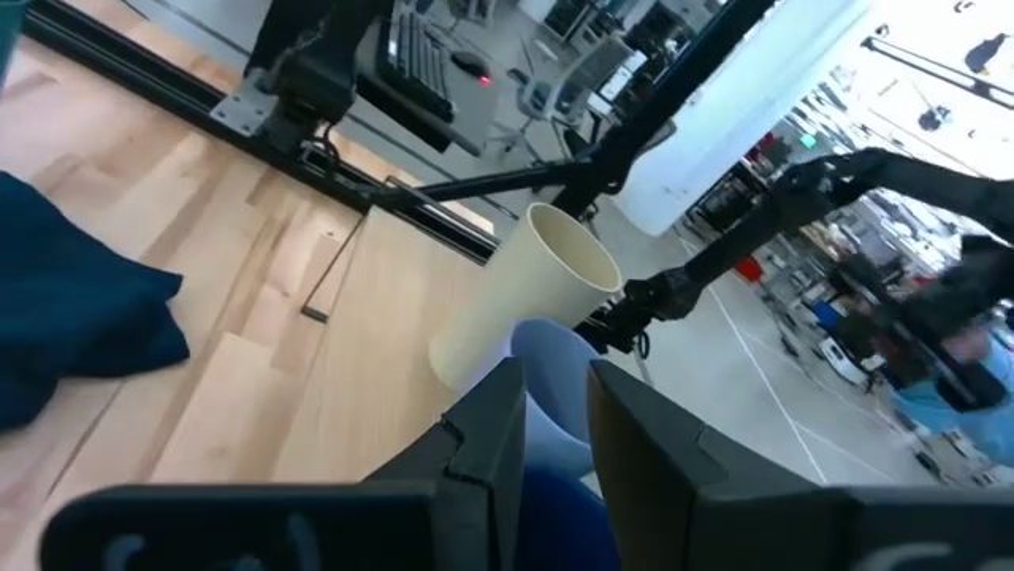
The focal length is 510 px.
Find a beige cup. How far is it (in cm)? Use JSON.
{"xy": [550, 278], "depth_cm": 31.8}
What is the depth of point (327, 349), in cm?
34.8
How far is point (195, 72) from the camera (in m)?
0.698
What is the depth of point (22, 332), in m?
0.341
